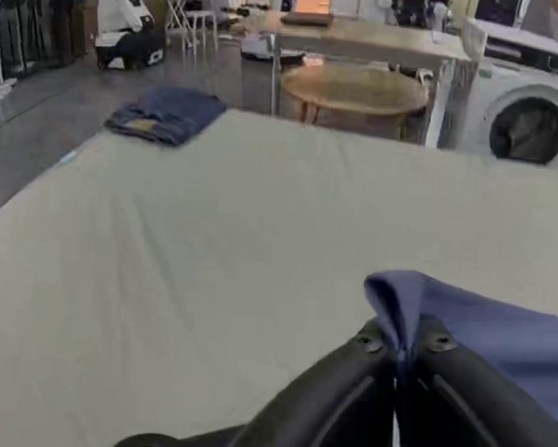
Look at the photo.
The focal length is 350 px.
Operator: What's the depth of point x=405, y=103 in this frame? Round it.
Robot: 1.5 meters
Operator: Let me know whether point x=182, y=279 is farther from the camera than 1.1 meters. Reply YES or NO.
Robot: NO
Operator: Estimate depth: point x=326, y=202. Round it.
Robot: 0.7 meters
